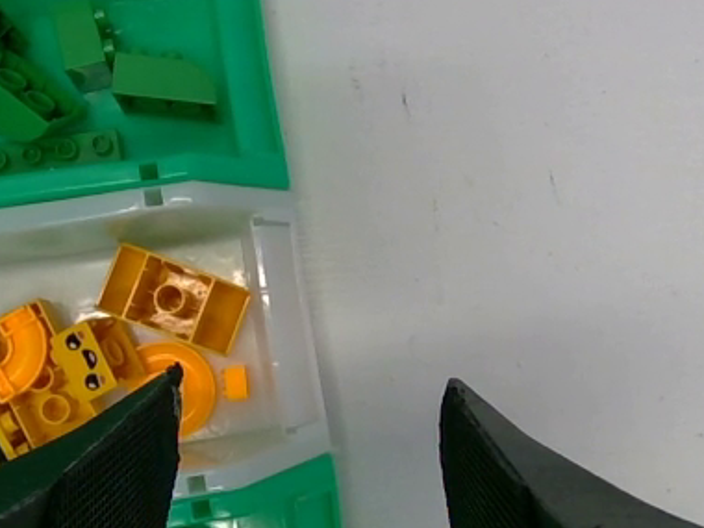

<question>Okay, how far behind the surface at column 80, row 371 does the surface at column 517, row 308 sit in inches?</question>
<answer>2.7 in</answer>
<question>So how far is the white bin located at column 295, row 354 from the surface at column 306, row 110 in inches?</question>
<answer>5.0 in</answer>
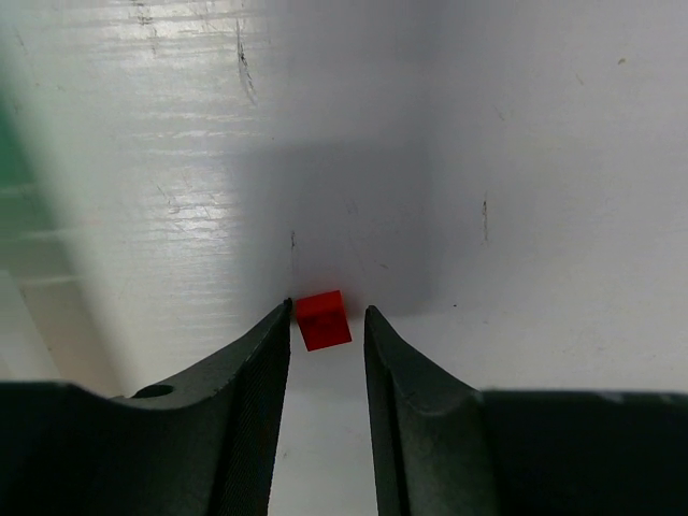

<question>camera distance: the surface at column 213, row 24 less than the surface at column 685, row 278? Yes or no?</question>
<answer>yes</answer>
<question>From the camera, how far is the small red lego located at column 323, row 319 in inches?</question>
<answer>5.7 in</answer>
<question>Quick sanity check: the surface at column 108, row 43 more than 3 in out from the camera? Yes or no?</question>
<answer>yes</answer>
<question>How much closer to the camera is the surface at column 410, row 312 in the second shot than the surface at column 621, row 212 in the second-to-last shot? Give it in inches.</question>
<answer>9.0 in</answer>
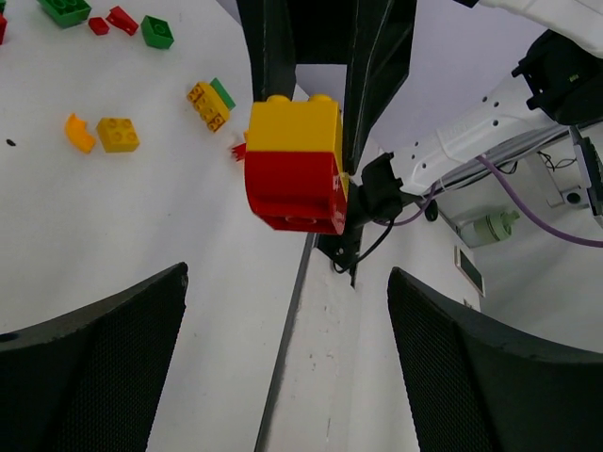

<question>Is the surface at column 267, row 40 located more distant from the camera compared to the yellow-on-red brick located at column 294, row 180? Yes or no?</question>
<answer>yes</answer>
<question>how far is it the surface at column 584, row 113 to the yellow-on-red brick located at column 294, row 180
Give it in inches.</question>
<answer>16.0 in</answer>
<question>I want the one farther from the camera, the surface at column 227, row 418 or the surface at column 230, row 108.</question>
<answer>the surface at column 230, row 108</answer>
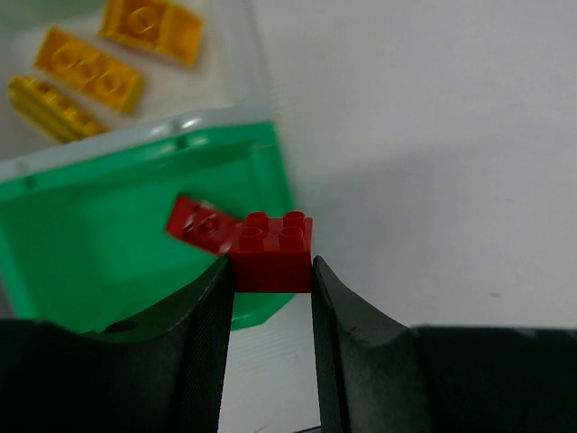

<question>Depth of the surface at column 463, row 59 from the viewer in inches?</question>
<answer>10.9 in</answer>
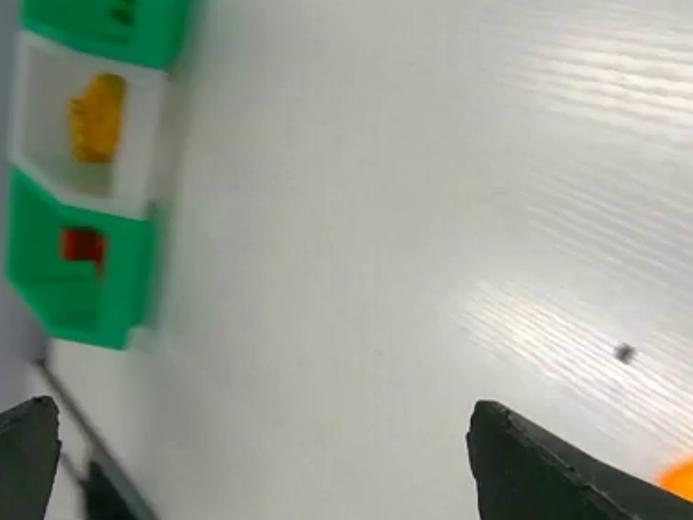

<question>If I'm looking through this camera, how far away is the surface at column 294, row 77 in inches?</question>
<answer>18.7 in</answer>
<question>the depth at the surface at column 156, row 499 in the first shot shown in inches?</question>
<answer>5.0 in</answer>
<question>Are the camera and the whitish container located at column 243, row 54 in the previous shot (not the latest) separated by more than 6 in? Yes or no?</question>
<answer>yes</answer>
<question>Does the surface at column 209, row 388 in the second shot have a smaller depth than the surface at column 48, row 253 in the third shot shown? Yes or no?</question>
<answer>yes</answer>
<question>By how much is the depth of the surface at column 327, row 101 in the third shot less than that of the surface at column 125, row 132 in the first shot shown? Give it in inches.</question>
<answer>8.9 in</answer>
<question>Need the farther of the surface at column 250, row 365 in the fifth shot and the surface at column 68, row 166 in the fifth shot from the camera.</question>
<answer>the surface at column 68, row 166 in the fifth shot</answer>
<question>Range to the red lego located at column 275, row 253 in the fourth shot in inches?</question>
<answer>5.2 in</answer>
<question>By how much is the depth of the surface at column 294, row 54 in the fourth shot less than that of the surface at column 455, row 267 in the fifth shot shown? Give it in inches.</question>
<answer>4.3 in</answer>
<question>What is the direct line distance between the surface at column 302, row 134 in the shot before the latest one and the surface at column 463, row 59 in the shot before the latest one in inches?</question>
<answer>5.6 in</answer>
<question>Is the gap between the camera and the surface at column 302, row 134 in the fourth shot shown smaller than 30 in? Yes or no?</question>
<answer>yes</answer>
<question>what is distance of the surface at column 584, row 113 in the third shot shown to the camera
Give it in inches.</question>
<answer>15.0 in</answer>
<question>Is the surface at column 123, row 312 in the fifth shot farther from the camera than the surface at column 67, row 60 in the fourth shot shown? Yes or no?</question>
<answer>yes</answer>
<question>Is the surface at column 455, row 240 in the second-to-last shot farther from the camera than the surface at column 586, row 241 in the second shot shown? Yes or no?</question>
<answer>yes</answer>
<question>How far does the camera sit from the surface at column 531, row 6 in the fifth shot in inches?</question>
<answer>13.6 in</answer>
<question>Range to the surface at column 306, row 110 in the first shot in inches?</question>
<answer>14.6 in</answer>
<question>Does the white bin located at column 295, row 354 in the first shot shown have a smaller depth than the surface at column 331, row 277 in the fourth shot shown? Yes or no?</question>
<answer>no</answer>
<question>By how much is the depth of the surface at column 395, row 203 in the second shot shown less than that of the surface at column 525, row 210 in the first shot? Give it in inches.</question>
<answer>9.6 in</answer>
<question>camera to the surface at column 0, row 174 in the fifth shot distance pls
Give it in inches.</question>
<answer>30.2 in</answer>
